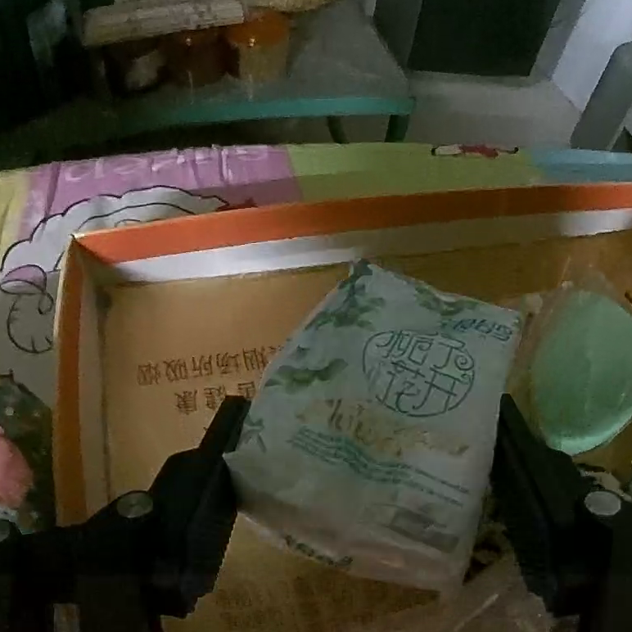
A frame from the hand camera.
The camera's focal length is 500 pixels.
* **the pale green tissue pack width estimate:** 52 mm
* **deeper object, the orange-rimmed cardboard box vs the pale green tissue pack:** the orange-rimmed cardboard box
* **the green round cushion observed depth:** 136 mm
